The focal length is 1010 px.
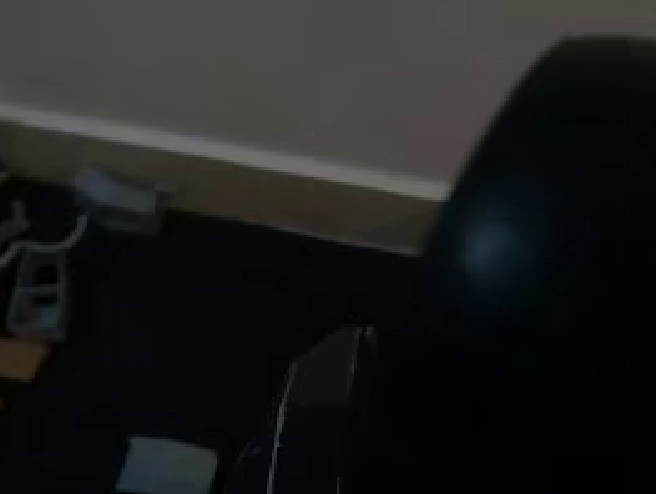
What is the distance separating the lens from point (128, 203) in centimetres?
81.3

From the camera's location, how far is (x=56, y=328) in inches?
30.59

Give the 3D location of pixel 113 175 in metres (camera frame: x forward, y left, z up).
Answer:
(0.821, 0.171, 0.058)

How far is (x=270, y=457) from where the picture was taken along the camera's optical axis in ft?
0.256

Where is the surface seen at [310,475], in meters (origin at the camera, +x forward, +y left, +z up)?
(0.074, 0.001, -0.016)

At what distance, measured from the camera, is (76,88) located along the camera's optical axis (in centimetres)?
75.8

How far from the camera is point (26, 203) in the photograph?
840 millimetres

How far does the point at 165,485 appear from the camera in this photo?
71.4 cm

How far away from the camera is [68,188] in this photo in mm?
840

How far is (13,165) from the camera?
2.775 feet

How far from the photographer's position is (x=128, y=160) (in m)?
0.801
